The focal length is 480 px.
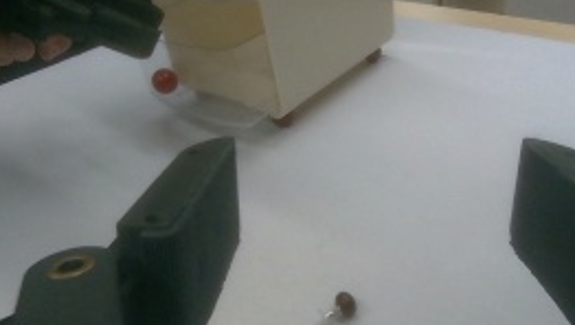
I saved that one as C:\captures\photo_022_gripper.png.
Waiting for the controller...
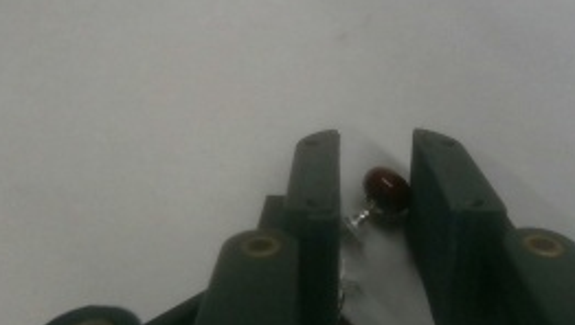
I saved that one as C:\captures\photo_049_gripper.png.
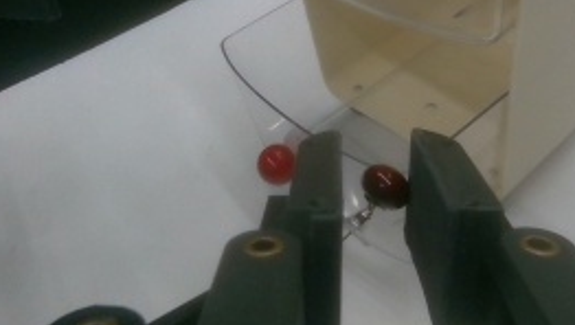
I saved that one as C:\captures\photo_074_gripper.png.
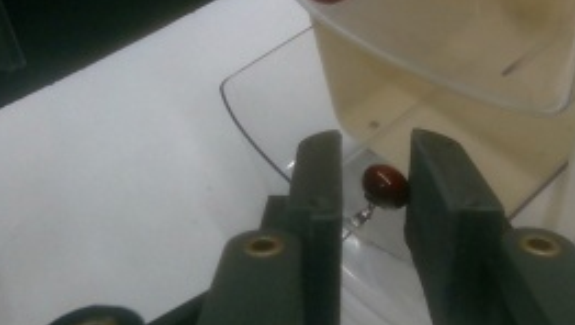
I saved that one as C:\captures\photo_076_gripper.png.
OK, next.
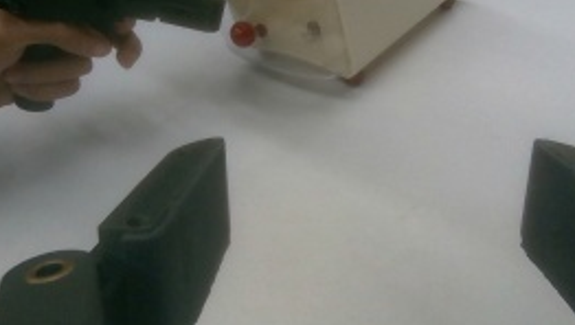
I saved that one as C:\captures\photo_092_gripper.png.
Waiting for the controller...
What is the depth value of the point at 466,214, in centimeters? Roughly 22.9 cm.
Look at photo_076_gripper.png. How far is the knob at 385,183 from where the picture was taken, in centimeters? 8.5 cm, roughly.
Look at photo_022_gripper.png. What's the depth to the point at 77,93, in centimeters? 46.7 cm.
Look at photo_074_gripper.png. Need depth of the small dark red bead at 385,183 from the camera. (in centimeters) Maybe 8.6 cm.
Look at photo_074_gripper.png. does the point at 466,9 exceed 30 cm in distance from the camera no
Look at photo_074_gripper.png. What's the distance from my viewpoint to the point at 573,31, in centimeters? 15.9 cm.
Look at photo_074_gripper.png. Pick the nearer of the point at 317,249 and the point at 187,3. The point at 317,249, by the look of it.
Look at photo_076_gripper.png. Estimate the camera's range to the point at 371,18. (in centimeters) The camera is 13.0 cm from the point at 371,18.
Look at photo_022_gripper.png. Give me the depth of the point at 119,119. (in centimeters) Roughly 41.1 cm.
